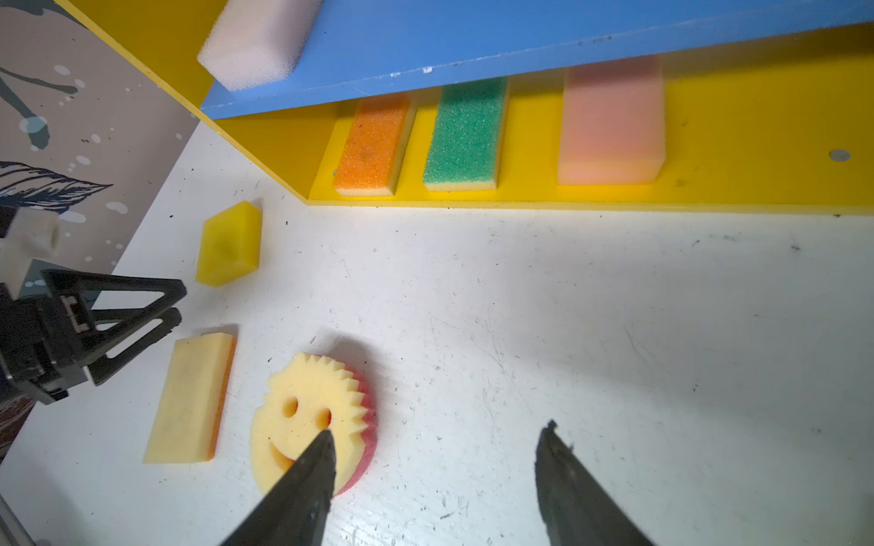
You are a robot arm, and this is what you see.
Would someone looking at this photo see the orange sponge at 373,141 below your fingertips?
No.
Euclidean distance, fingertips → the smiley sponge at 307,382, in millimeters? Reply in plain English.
The distance from the fingertips to the smiley sponge at 307,382 is 194 millimeters.
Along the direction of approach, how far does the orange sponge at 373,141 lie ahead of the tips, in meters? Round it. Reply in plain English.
The forward distance from the fingertips along the approach axis to the orange sponge at 373,141 is 0.30 meters.
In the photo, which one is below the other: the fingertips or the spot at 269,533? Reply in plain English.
The spot at 269,533 appears below the fingertips in the photo.
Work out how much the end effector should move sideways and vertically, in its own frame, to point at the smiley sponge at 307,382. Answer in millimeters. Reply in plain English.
Aligning the claw with the smiley sponge at 307,382 in the gripper frame takes 103 millimeters to the left and 106 millimeters down.
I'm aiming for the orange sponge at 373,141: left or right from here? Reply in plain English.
Aligning the TCP with the orange sponge at 373,141 requires a shift to the left.
